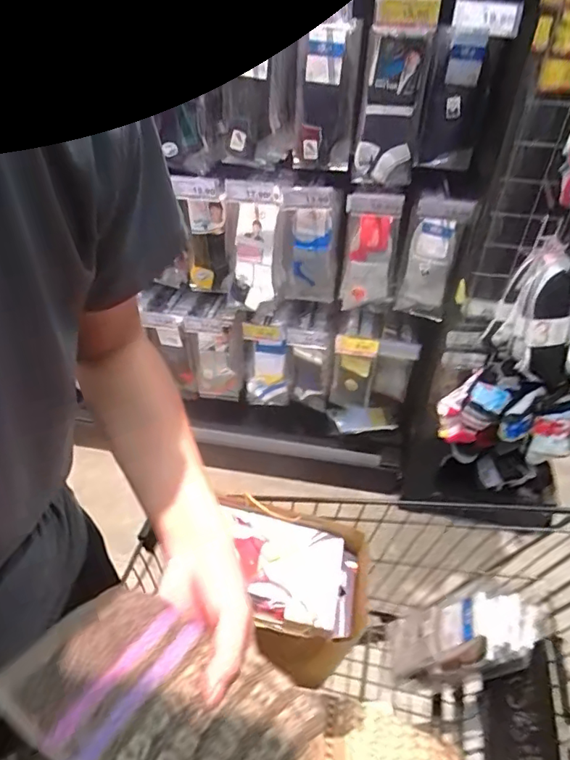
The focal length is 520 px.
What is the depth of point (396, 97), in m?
0.936
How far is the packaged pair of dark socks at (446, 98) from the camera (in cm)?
101.2
